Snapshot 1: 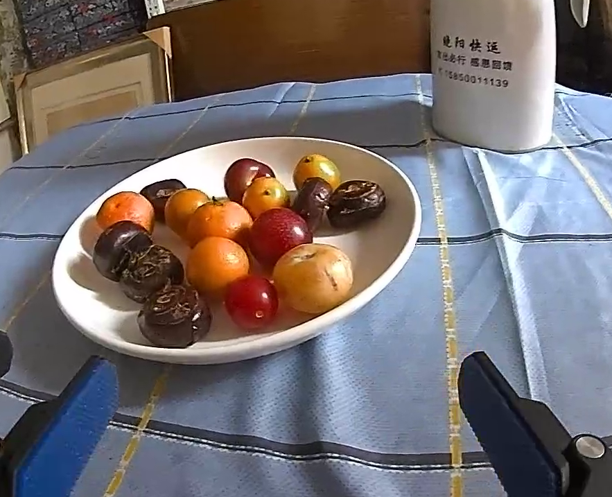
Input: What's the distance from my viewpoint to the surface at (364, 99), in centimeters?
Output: about 54.9 cm
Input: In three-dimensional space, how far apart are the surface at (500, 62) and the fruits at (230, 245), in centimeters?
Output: about 29.9 cm
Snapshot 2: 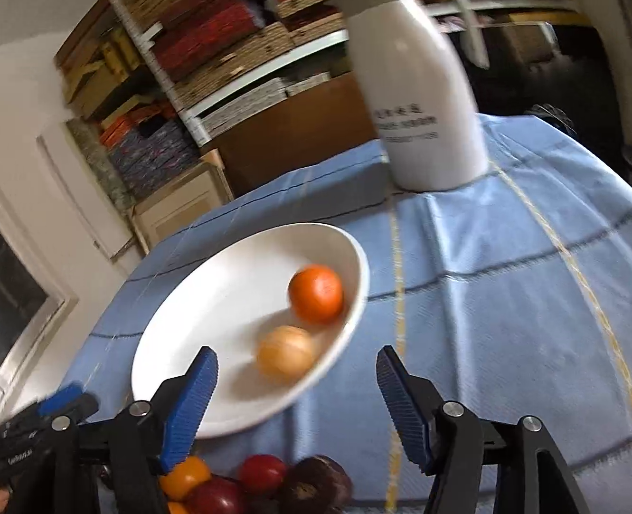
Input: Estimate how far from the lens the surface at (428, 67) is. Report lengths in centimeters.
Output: about 25.4 cm
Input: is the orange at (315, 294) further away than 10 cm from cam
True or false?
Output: true
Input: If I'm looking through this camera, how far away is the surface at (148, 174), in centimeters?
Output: about 135.8 cm
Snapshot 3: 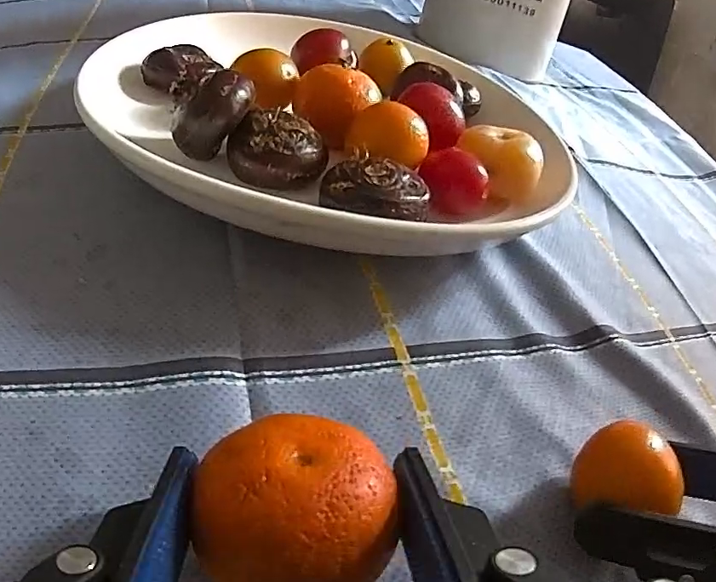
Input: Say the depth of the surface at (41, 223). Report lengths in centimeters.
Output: about 18.4 cm
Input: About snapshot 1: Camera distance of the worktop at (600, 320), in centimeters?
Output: about 20.7 cm
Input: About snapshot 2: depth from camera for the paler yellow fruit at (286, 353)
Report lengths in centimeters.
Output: about 18.1 cm
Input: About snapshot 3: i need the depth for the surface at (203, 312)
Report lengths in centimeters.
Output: about 17.0 cm
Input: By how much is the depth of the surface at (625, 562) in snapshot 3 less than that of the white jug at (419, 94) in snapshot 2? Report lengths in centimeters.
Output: 14.9 cm
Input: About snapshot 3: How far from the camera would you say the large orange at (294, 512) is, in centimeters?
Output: about 9.0 cm
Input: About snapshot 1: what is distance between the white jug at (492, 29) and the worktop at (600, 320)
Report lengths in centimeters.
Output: about 27.3 cm
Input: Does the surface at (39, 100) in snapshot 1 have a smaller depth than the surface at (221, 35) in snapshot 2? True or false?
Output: false
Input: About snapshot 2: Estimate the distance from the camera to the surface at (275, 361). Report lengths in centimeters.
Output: about 17.9 cm
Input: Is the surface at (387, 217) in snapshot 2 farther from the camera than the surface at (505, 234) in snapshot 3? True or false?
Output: true
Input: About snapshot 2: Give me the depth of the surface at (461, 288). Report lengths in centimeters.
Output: about 20.8 cm
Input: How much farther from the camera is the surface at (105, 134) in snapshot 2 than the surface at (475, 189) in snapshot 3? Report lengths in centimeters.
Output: 100.9 cm
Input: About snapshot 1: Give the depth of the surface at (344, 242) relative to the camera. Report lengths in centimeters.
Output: about 29.1 cm
